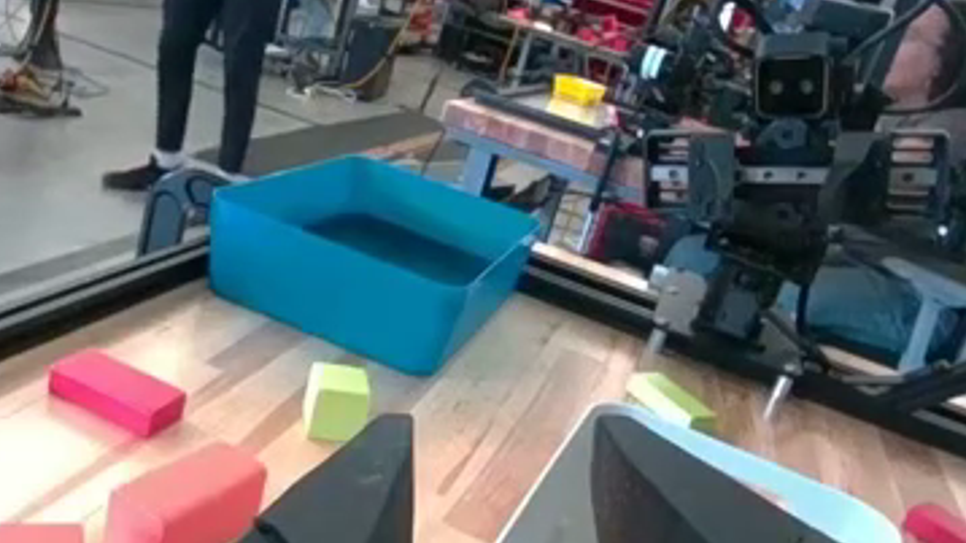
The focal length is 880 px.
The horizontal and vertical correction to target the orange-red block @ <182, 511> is 110 millimetres to the left and 134 millimetres down.
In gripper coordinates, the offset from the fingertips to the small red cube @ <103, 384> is 177 millimetres to the left, 127 millimetres down and 296 millimetres forward.
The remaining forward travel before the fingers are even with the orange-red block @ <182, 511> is 193 millimetres.
